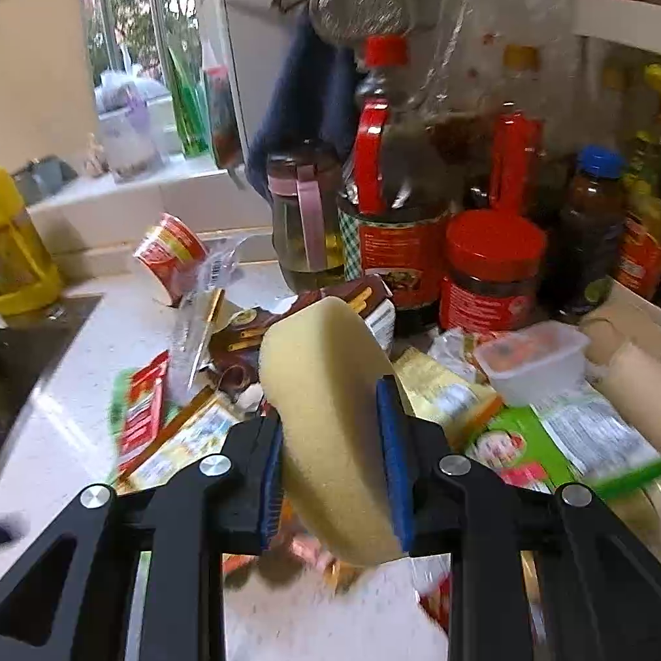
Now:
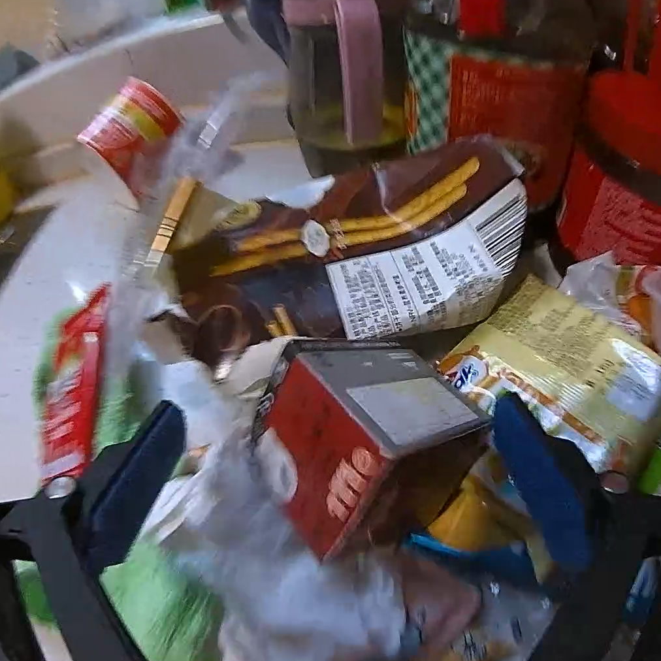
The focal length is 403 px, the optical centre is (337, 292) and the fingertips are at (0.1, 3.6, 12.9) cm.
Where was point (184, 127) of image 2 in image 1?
[206, 257]
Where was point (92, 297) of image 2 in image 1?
[156, 359]
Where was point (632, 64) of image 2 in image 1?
[494, 198]
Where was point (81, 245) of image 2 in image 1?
[130, 327]
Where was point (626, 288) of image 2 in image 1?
[471, 348]
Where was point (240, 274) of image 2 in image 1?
[245, 350]
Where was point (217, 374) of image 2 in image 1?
[233, 399]
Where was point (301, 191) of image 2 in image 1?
[279, 304]
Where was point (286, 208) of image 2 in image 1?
[270, 313]
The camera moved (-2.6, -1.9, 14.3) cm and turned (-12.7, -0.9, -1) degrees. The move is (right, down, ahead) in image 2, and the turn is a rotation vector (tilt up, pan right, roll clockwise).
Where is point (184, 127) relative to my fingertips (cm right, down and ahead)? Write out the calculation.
In image 1: (206, 257)
Lens distortion: too large to triangulate
Depth by eye ~ 25.6 cm
Right of the camera ~ -10.9 cm
Down from the camera ~ -11.9 cm
Offset = (right, down, depth) - fingertips = (-10.9, -11.9, 25.6) - (0.1, 3.6, 12.9) = (-11.0, -15.5, 12.7) cm
Between the fingers? no
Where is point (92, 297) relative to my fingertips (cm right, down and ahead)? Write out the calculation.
In image 1: (156, 359)
Lens distortion: too large to triangulate
Depth by eye ~ 18.0 cm
Right of the camera ~ -12.6 cm
Down from the camera ~ 0.2 cm
Offset = (right, down, depth) - fingertips = (-12.6, 0.2, 18.0) - (0.1, 3.6, 12.9) = (-12.7, -3.4, 5.1) cm
Between the fingers? no
